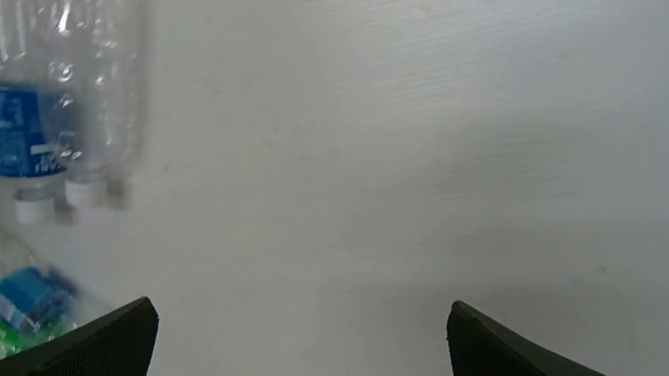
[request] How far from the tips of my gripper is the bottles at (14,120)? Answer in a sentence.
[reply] The bottles at (14,120) is located 13.8 in from the end effector's fingertips.
